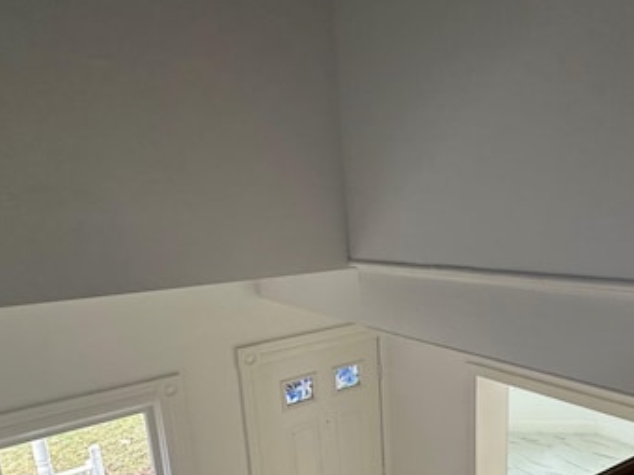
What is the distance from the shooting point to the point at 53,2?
4.15 feet

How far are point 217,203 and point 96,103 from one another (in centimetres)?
35

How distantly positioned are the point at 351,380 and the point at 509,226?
234 cm

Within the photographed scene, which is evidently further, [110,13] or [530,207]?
[110,13]

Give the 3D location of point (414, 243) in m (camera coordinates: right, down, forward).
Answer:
(0.27, 0.02, 1.37)

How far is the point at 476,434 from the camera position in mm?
2666

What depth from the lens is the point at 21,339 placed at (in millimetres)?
2305

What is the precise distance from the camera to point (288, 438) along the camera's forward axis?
295cm

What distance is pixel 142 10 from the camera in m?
1.35

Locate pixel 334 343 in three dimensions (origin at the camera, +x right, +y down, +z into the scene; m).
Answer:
(0.12, 0.69, 3.12)

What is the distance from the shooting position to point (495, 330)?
1.15m

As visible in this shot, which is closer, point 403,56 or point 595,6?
point 595,6

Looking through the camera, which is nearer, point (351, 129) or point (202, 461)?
point (351, 129)

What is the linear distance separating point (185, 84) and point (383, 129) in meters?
0.52

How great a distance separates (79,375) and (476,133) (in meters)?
2.12

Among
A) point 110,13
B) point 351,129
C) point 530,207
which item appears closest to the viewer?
point 530,207

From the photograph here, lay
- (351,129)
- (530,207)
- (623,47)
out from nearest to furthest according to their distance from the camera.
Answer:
(623,47)
(530,207)
(351,129)

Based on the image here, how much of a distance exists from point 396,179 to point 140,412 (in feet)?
6.34

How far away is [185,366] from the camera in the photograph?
266 centimetres

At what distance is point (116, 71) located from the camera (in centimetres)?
132

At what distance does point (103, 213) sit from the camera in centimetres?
130

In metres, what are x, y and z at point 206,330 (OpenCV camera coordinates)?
(-0.58, 0.52, 2.74)

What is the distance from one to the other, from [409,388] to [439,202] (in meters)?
2.19
